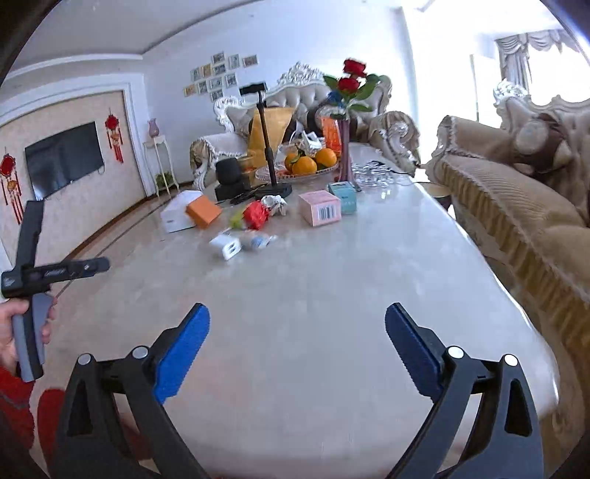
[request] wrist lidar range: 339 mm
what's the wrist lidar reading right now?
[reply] the wrist lidar reads 339 mm.
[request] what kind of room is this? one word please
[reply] lounge
[request] How much distance separates the camera from the little wrapper @ (258, 241)?
[reply] Its depth is about 38 centimetres.
[request] the surface at (238, 79) further than 100 centimetres from cam
[reply] Yes.
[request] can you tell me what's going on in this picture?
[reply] a black gripper with blue pads is held over a pale table with fruit, small boxes and a vase of red flowers on it, with ornate tufted sofas around it and a hand holding another black device at the left.
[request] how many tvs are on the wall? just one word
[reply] one
[request] What's the camera's distance to the red crumpled wrapper @ (256, 216)?
[reply] Estimated at 44 centimetres.
